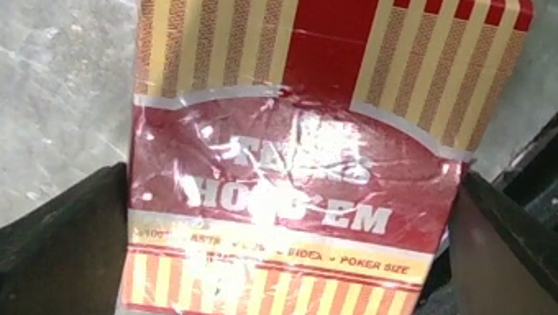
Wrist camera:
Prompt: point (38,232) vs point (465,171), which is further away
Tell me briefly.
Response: Point (465,171) is the more distant one.

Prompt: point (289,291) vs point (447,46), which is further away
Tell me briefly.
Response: Point (289,291) is the more distant one.

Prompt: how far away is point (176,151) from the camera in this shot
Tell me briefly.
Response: 5.3 inches, roughly.

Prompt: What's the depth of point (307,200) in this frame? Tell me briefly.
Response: Point (307,200) sits about 5.6 inches away.

